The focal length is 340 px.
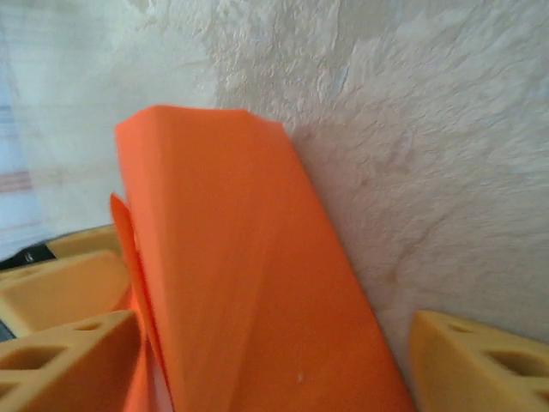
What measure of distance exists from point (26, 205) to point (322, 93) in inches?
24.20

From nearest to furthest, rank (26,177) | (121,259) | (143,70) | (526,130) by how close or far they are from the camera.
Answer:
(526,130), (121,259), (143,70), (26,177)

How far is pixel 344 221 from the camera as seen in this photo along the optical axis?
0.341 feet

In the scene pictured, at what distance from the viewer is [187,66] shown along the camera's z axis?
146mm

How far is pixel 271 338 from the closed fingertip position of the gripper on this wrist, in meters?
0.02

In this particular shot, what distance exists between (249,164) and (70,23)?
234mm

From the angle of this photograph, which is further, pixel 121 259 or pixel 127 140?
pixel 121 259

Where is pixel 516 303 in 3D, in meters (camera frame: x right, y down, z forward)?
(0.055, 0.022, 0.075)

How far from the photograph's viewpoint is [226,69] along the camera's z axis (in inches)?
5.02

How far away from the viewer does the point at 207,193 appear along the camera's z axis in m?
0.08

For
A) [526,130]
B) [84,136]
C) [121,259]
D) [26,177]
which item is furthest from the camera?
[26,177]

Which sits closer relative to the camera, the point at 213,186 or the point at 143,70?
the point at 213,186

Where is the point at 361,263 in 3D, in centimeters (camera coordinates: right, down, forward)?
(2.7, 1.8, 10.3)

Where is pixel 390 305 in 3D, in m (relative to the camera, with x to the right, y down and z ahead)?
(0.035, 0.030, 0.099)

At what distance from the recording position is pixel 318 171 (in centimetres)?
10.7

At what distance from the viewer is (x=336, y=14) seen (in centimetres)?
9.0

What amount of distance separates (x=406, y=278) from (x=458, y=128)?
0.04m

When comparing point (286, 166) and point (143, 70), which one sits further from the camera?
point (143, 70)

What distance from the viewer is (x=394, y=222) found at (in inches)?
3.62

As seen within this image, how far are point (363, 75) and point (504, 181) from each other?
0.139ft

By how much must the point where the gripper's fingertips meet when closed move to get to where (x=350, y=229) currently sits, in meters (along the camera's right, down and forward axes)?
(0.023, -0.026, 0.009)

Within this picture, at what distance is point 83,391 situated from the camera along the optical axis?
0.07m

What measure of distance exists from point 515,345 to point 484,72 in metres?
0.06

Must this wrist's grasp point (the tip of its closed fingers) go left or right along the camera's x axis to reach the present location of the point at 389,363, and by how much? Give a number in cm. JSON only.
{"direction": "right", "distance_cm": 3.3}

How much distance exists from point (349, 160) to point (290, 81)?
0.03 meters

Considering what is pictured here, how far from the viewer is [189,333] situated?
0.07m

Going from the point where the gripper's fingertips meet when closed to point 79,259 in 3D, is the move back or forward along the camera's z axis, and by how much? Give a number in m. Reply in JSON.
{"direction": "forward", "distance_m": 0.029}
